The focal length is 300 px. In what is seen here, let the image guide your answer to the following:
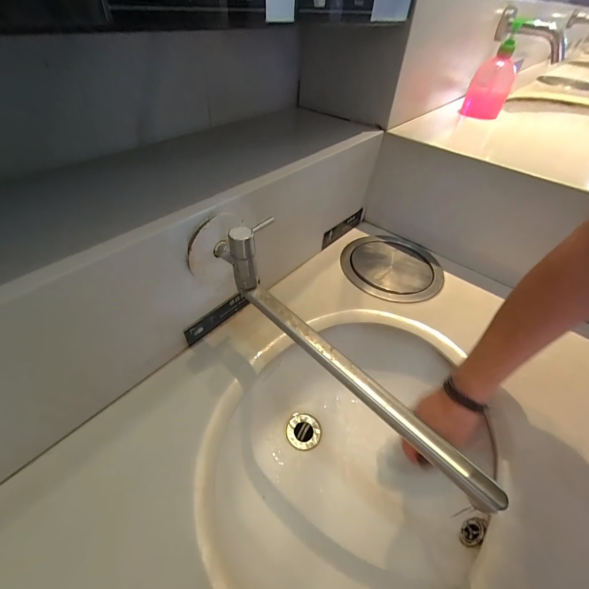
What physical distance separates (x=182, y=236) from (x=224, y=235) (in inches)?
2.18

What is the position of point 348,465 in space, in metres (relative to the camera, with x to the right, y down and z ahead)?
(0.086, 0.274, 0.483)

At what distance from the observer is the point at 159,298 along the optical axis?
1.248 feet

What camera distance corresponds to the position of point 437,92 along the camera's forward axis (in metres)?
1.053

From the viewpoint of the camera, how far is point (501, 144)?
80.6 centimetres

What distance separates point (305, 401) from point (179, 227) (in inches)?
14.74

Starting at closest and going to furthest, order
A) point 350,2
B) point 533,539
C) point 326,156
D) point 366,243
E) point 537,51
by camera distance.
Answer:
point 533,539 → point 350,2 → point 326,156 → point 366,243 → point 537,51

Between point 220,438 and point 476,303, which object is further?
point 476,303

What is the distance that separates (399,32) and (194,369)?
0.592 meters

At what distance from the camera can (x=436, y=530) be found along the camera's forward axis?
0.372 metres

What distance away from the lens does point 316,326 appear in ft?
1.647

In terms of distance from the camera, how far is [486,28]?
94.7 cm

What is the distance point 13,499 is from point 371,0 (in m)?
0.700

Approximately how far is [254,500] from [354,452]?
0.172 meters

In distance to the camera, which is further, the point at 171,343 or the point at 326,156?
the point at 326,156

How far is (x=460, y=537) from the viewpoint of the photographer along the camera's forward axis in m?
0.345

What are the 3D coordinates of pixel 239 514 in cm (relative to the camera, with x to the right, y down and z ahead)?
(-7.0, 28.2, 38.6)

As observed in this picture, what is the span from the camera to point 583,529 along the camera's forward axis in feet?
1.029

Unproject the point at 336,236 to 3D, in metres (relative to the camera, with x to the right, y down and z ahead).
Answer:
(0.089, -0.124, 0.641)

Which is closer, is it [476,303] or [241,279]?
[241,279]

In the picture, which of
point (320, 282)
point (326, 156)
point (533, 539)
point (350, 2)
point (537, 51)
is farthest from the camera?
point (537, 51)

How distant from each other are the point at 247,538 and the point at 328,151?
545mm

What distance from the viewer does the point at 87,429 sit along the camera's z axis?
36.0 centimetres
